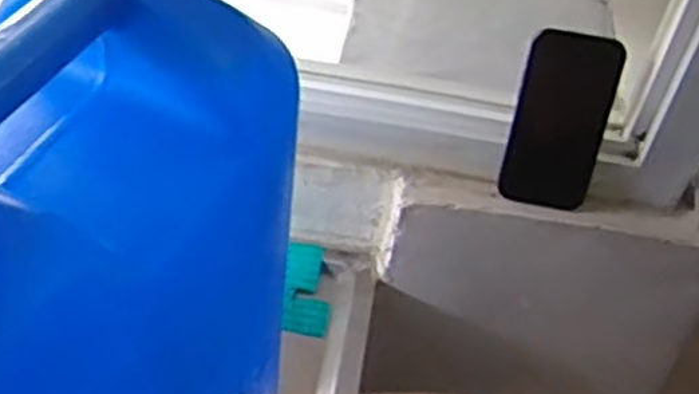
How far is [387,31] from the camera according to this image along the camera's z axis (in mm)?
993

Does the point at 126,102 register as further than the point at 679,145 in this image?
No

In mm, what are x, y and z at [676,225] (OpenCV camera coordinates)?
(273, 24, 701)

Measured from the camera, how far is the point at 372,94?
2.389ft

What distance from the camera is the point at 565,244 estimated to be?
0.713 meters

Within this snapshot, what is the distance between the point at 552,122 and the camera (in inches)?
26.87

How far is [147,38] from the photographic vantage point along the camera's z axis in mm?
384

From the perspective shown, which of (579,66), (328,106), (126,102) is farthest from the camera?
(328,106)

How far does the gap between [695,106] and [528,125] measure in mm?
130

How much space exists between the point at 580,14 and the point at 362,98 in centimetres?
48.3

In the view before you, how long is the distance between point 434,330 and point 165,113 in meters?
0.452

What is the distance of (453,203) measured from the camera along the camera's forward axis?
0.709 meters

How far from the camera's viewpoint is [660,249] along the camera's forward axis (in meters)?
0.705

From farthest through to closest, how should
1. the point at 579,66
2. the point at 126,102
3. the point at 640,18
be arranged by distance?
1. the point at 640,18
2. the point at 579,66
3. the point at 126,102

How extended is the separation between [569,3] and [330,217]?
21.09 inches

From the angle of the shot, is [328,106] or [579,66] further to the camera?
[328,106]

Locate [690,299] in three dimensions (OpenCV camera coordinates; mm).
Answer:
(298, 90, 735)

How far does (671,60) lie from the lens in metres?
0.654

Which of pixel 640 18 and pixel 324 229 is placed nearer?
pixel 324 229

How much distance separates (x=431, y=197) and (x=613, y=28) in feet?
1.559

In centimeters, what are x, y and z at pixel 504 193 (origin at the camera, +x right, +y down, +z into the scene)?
(13.1, -0.3, 71.1)

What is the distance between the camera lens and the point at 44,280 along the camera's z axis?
1.024ft

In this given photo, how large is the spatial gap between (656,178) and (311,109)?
0.297 m
